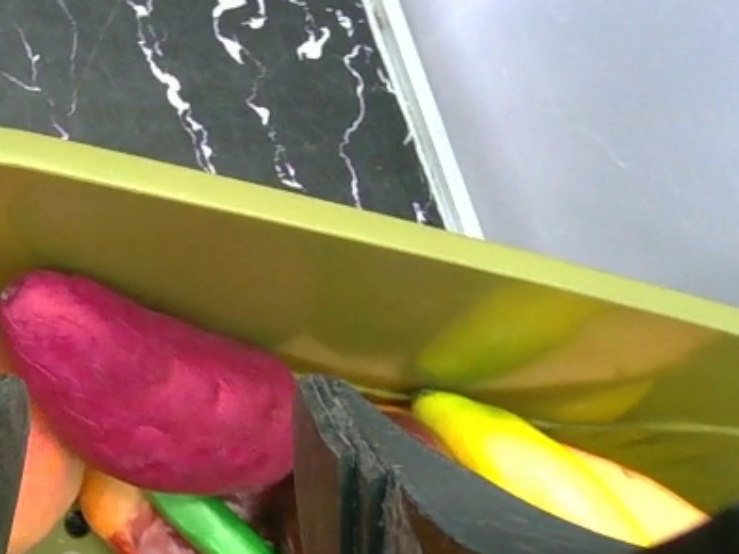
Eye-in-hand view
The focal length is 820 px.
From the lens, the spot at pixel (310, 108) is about 15.3 inches away.
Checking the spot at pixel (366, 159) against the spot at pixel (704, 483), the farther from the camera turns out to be the spot at pixel (366, 159).
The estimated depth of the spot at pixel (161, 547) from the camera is 10.1 inches.
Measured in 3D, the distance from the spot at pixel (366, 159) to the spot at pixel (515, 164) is 3.2 inches.
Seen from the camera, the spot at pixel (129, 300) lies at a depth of 8.0 inches.
